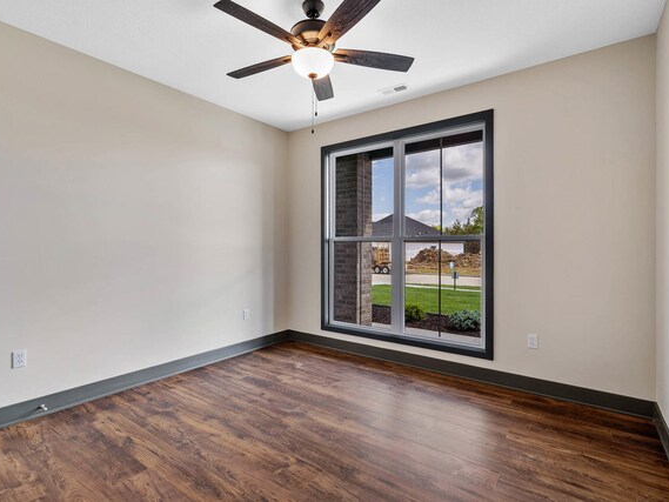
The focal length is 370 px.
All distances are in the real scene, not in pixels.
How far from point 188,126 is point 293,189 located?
60.4 inches

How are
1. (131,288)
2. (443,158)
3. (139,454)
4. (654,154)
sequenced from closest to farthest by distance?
(139,454) → (654,154) → (131,288) → (443,158)

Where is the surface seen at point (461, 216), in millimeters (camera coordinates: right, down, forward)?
(1214, -326, 3543)

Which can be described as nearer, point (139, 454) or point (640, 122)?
point (139, 454)

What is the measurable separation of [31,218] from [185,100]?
174 centimetres

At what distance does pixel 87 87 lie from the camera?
2.85m

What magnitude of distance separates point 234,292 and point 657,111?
3.93 meters

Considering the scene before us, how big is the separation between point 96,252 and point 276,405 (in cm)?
187

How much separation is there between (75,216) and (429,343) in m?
3.26

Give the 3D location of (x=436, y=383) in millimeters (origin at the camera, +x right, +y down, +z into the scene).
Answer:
(904, 1178, 3273)

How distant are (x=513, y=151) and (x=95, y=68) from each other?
3.49 m

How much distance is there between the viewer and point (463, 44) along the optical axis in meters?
2.72

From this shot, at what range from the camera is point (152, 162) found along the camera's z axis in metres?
3.29

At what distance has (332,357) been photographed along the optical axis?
4.03m

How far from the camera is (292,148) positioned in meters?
4.79

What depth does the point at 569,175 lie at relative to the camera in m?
2.90

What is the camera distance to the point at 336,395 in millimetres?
3007

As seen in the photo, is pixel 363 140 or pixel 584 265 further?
pixel 363 140

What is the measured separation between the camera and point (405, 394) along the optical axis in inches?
119

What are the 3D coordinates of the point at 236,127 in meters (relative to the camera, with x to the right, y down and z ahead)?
(-1.10, -1.39, 4.11)

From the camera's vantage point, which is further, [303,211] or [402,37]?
[303,211]

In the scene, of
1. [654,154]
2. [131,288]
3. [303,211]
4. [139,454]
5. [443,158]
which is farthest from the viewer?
[303,211]

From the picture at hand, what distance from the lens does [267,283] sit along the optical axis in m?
4.49
